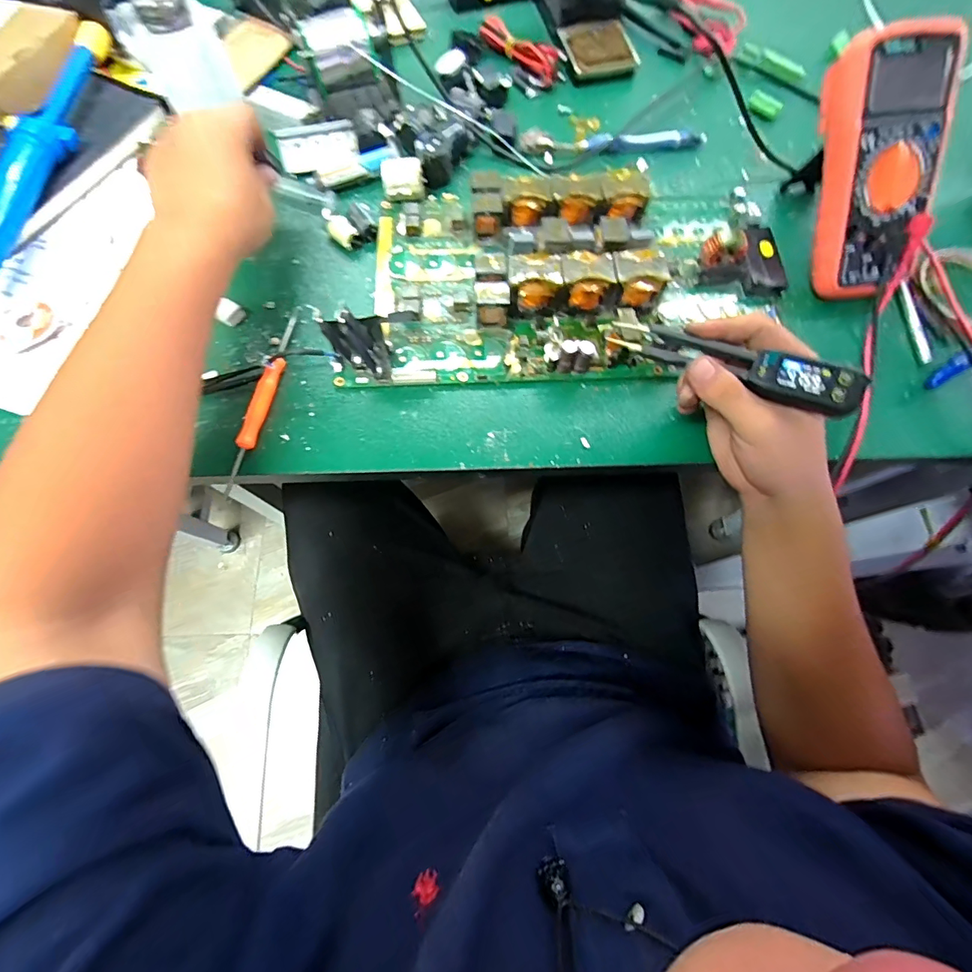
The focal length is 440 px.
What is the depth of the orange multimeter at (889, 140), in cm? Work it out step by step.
Opposite edges: (904, 19), (848, 300)
Actual size ≈ 22.1 cm
Size in the image = √((904 - 848)² + (300 - 19)²) = 287 px
Depth = focal length × actual size / size in the image = 440 × 22.1 / 287 = 33.9 cm
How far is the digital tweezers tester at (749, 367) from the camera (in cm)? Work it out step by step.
Opposite edges: (608, 336), (862, 400)
Actual size ≈ 16.2 cm
Size in the image = √((862 - 608)² + (400 - 336)²) = 262 px
Depth = focal length × actual size / size in the image = 440 × 16.2 / 262 = 27.2 cm
